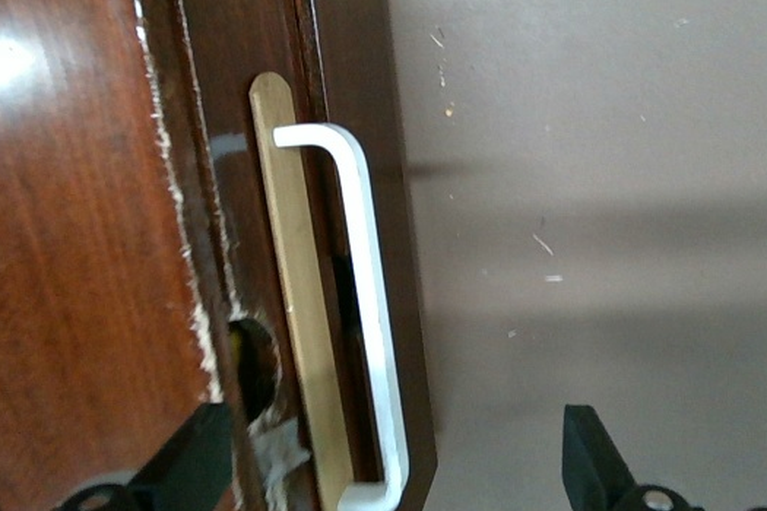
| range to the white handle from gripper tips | 95 millimetres. |
